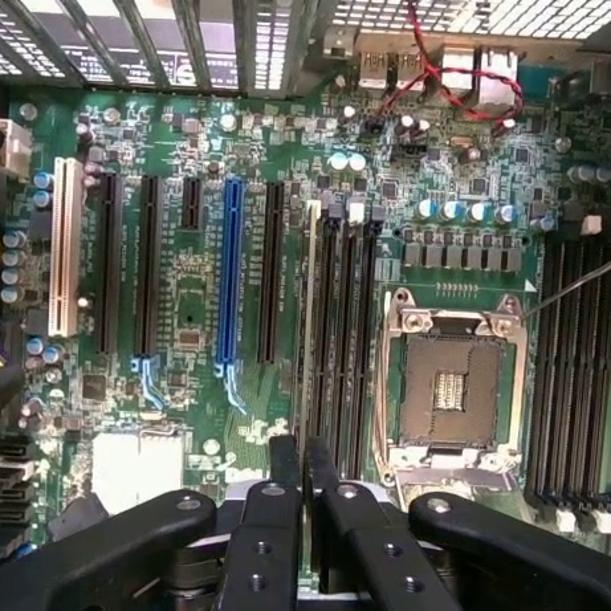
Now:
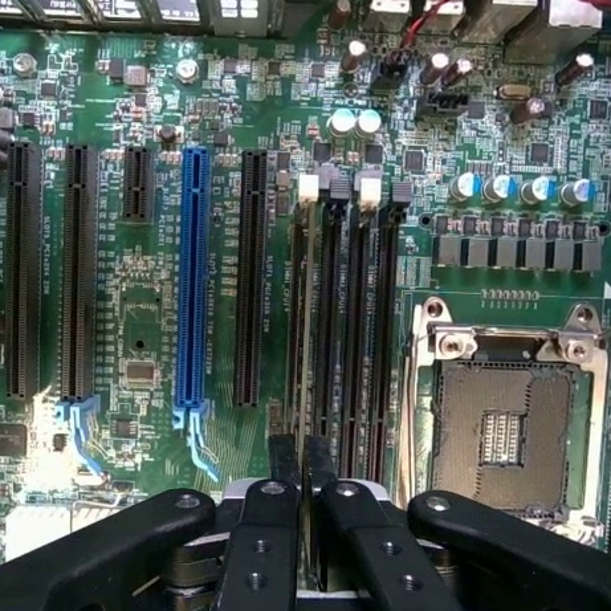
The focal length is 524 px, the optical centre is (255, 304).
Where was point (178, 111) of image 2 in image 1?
[220, 152]
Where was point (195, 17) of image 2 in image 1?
[234, 85]
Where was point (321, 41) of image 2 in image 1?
[324, 103]
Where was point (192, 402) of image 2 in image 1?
[228, 359]
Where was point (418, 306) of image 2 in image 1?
[390, 294]
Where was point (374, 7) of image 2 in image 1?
[361, 83]
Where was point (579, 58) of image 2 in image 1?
[505, 122]
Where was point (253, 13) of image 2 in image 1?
[277, 87]
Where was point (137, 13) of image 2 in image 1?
[193, 81]
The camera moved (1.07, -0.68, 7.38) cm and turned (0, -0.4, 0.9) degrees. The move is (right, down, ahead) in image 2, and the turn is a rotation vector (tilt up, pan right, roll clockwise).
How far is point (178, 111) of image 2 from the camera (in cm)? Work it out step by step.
Same point in image 1: (220, 152)
Lens distortion: small
Corrected for the turn = (220, 152) rotated by (0, 0.4, -0.9) degrees = (221, 153)
Disparity in x = 221 − 178 = 43 px
Pixels from centre = 221 − 255 = -34 px
Depth = (focal length × move right − pixels from centre × move ahead) ÷ disparity = (524 × 1.07 − (-34) × 7.38) ÷ 43 = (560.68 − (-250.92)) ÷ 43 = 811.6 ÷ 43 = 18.9 cm
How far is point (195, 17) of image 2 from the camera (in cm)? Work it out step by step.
Same point in image 1: (234, 85)
Lens distortion: small
Corrected for the turn = (234, 85) rotated by (0, 0.4, -0.9) degrees = (234, 85)
Disparity in y = 85 − 17 = 68 px
Pixels from centre = 85 − 304 = -219 px
Depth = (focal length × move down − pixels from centre × move ahead) ÷ disparity = (524 × (-0.68) − (-219) × 7.38) ÷ 68 = (-356.32 − (-1616.22)) ÷ 68 = 1259.9 ÷ 68 = 18.5 cm
